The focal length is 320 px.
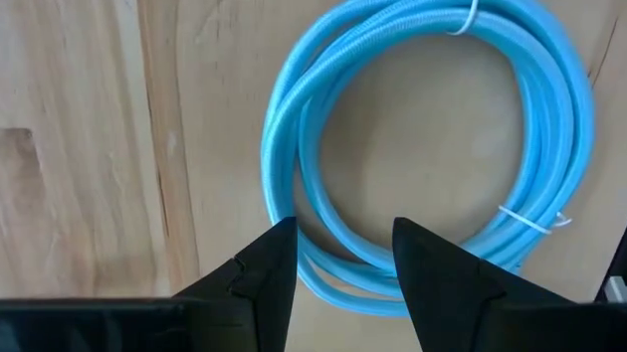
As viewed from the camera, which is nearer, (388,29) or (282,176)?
(388,29)

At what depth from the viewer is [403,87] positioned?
0.13m

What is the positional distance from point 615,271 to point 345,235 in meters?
0.16

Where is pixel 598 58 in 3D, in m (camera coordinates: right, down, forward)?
(0.124, -0.051, 0.139)

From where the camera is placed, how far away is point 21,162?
0.427ft

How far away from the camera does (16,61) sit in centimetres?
11.7

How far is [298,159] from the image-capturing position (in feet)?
0.45

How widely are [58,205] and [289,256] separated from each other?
117 mm

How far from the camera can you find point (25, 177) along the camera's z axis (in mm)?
132

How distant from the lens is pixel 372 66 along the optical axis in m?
0.13

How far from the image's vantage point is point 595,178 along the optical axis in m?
0.16

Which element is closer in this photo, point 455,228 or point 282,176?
point 282,176

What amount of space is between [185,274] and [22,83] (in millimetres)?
102

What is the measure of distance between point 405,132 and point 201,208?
0.319 ft

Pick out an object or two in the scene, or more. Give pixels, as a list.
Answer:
- coiled blue cable (293, 116)

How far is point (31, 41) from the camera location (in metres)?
0.12

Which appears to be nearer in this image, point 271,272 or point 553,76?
point 271,272

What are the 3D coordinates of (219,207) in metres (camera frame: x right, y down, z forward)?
(-0.043, 0.014, 0.147)
